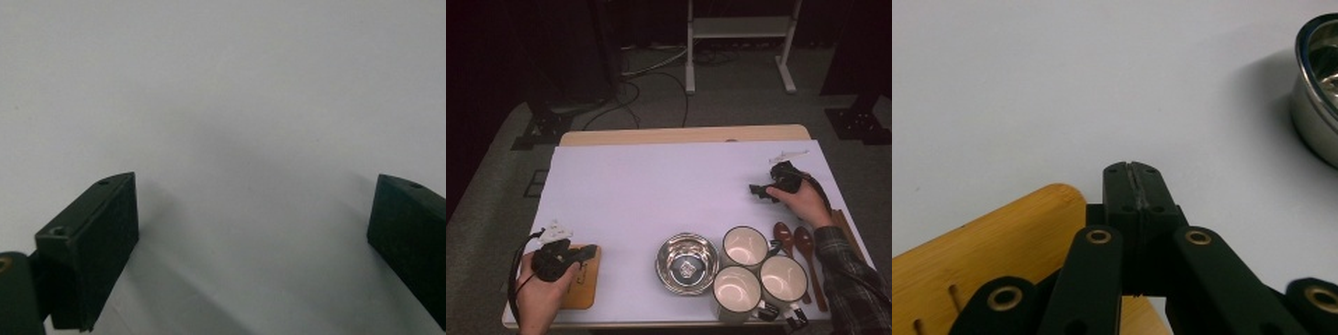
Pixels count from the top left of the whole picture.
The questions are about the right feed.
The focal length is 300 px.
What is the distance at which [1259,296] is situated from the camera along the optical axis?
0.177ft

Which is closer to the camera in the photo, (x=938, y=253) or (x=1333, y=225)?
(x=938, y=253)

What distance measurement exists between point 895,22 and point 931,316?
0.654 ft

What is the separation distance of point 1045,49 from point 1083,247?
0.611 feet

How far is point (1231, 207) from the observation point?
7.05 inches

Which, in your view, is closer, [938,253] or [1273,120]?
[938,253]

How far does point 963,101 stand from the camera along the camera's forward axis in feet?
0.60

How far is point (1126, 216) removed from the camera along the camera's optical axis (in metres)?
0.08

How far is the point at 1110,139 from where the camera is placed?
0.19 metres

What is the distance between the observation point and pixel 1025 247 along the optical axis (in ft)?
0.44

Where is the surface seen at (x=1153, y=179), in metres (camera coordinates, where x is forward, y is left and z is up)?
(0.095, -0.012, -0.004)

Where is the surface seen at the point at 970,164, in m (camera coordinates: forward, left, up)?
(0.163, 0.079, 0.002)

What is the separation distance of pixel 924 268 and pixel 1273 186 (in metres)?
0.19

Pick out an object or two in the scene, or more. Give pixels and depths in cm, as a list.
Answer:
- board [948,257]: 12.8 cm

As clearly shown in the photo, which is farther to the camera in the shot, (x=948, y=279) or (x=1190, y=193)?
(x=1190, y=193)

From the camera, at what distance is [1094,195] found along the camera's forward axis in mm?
167

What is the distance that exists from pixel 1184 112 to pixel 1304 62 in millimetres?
74

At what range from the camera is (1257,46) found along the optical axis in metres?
0.26
